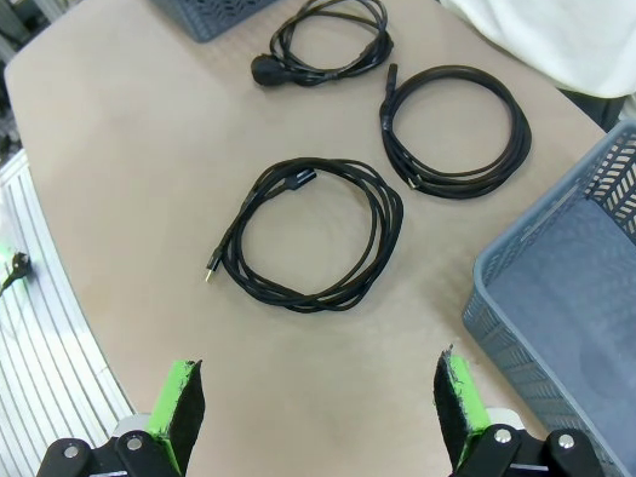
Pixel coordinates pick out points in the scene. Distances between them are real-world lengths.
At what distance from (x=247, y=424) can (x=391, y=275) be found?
0.642ft

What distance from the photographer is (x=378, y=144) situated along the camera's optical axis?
46.5 centimetres

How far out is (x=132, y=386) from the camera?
40.8 cm

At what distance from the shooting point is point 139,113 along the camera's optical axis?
0.540 m

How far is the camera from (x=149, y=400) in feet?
1.315

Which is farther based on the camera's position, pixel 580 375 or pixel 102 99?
pixel 102 99

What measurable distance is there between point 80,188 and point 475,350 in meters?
0.501

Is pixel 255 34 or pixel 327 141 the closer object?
pixel 327 141

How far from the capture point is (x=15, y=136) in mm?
1821

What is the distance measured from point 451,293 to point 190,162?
0.322 meters

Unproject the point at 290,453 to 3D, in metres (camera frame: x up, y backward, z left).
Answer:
(-0.194, -0.364, 0.026)

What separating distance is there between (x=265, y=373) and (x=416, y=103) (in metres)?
0.333

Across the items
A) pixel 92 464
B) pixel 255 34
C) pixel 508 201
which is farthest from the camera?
pixel 255 34

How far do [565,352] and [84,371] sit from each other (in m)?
0.628

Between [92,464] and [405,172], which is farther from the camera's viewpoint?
[405,172]

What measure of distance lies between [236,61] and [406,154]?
10.59 inches

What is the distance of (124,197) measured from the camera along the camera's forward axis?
1.615ft

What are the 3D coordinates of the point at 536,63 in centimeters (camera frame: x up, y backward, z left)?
(21.4, -45.8, -26.4)

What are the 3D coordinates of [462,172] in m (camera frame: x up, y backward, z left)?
(0.069, -0.438, -0.150)

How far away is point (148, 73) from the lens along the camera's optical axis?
56.7 centimetres

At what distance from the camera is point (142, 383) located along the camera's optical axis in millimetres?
408

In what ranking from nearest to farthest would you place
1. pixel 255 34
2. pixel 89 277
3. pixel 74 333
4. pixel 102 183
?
1. pixel 89 277
2. pixel 102 183
3. pixel 255 34
4. pixel 74 333

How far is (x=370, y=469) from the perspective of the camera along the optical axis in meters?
0.349
